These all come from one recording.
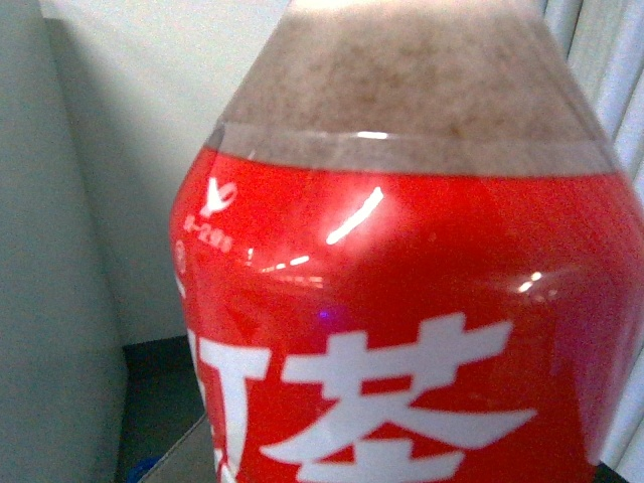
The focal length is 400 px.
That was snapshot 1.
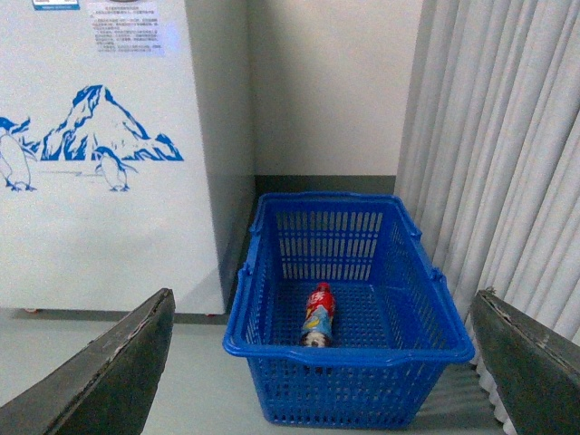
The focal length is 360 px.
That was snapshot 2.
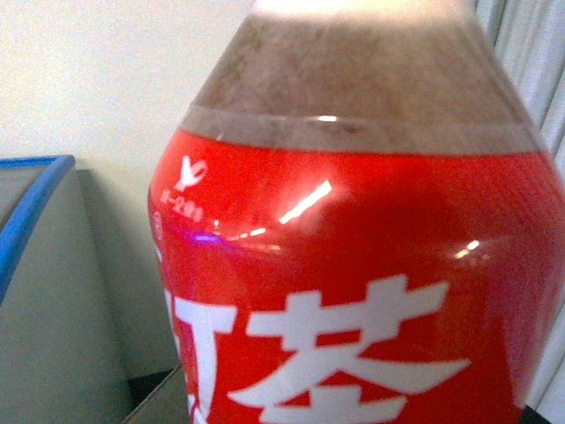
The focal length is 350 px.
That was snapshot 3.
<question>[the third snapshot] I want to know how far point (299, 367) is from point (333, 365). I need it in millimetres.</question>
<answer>11 mm</answer>
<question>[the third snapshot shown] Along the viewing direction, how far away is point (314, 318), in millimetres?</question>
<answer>126 mm</answer>
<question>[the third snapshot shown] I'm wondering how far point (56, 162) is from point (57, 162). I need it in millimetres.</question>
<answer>7 mm</answer>
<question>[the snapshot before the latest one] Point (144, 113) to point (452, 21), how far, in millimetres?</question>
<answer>616 mm</answer>
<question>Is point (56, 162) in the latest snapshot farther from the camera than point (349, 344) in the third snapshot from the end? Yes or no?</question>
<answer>yes</answer>
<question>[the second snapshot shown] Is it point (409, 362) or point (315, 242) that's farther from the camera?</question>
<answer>point (315, 242)</answer>
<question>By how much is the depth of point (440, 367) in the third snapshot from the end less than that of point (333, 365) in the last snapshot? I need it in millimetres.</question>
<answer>28 mm</answer>
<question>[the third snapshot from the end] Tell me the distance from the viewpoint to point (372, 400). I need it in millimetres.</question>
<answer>91 mm</answer>
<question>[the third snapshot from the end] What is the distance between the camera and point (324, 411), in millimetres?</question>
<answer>92 mm</answer>
